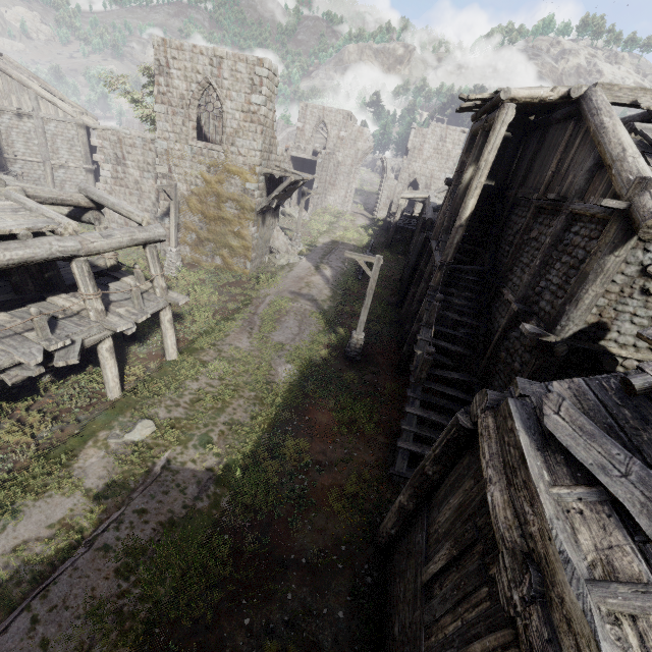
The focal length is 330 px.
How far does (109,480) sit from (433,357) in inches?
390

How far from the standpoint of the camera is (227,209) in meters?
19.5

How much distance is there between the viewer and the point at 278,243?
24812mm

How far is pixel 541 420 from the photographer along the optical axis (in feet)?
13.6

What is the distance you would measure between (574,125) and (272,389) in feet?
41.8

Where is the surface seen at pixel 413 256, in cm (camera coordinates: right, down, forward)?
(525, -421, 1966)

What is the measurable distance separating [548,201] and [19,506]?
15.6m

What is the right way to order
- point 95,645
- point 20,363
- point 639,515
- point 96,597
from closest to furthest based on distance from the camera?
point 639,515, point 95,645, point 96,597, point 20,363

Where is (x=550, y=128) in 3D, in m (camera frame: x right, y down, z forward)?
(7.94, -6.97, 11.52)

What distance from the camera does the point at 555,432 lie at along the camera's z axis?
3684 millimetres

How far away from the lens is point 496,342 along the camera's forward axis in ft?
33.6

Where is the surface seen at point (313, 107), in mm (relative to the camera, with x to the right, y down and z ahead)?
(-1464, -25116, 37469)

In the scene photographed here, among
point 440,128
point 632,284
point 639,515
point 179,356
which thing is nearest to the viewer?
point 639,515

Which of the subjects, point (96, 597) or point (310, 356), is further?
point (310, 356)

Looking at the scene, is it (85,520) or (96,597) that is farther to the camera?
(85,520)

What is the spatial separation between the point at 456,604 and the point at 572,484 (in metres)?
2.12

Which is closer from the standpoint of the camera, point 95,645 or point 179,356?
point 95,645

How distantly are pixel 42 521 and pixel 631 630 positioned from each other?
958cm

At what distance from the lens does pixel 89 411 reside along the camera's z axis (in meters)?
9.89

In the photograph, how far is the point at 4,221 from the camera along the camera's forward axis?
24.1ft

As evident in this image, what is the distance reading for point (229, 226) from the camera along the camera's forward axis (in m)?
19.9

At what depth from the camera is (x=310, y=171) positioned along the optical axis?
132ft

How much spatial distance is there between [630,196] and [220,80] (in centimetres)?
1842
